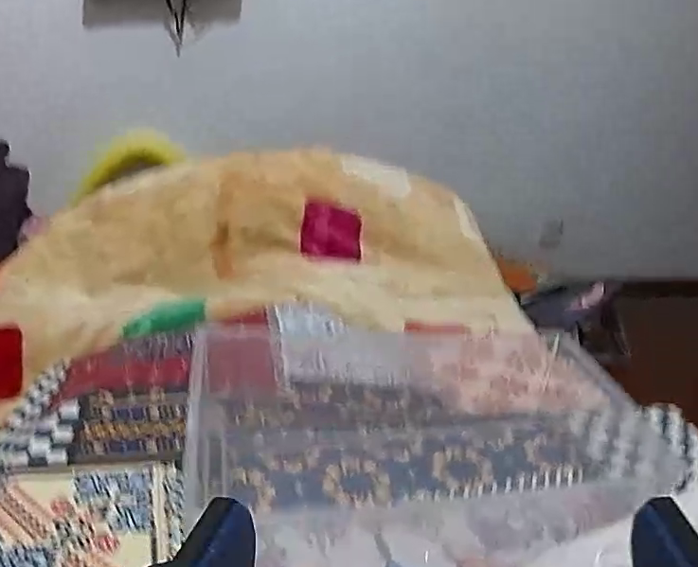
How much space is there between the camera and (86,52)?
1322mm

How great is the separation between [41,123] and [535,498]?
1.55 metres

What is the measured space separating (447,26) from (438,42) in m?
0.05

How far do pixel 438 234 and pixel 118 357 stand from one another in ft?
1.70

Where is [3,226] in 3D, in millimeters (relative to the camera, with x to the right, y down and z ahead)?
(-527, -99, 770)

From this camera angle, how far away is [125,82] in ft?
4.54

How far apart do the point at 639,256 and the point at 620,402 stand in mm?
1901

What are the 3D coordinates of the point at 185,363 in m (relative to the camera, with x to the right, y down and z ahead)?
(-0.133, 0.061, 0.455)

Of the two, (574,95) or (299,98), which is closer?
(299,98)

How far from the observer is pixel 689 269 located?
205.5cm

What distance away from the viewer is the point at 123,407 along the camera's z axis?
1.307 ft

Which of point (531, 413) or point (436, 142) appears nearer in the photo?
point (531, 413)

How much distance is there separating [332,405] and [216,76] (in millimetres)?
1265

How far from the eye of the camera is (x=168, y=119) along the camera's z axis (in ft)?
4.77

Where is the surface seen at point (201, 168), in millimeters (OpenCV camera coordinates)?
(-212, -166, 802)

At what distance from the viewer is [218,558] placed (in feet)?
0.30

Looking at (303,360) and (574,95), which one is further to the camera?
(574,95)

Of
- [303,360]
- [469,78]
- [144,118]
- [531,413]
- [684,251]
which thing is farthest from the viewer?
[684,251]

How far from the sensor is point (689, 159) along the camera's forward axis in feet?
6.00

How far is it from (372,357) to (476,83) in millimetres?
1391

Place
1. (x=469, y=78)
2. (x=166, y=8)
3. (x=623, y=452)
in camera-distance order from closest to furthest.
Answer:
(x=623, y=452)
(x=166, y=8)
(x=469, y=78)

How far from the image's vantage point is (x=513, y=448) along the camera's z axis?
1.254 ft

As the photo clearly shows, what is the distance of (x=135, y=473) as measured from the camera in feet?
1.08
